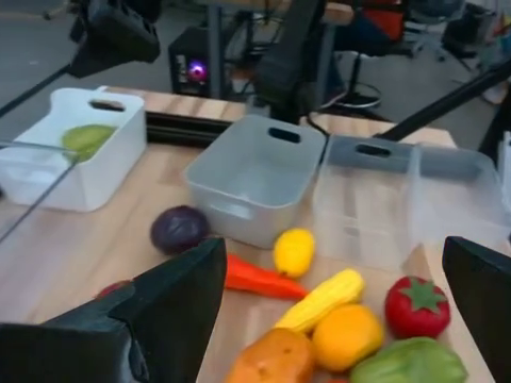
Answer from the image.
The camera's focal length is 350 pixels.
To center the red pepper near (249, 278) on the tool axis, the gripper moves 7.0 centimetres left and 16.0 centimetres down.
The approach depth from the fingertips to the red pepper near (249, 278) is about 22.9 centimetres.
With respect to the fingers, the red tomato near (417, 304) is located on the right.
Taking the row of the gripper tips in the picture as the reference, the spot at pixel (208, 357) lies below it.
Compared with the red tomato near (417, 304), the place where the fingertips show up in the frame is higher.
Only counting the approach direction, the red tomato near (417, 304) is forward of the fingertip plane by 18.4 centimetres.
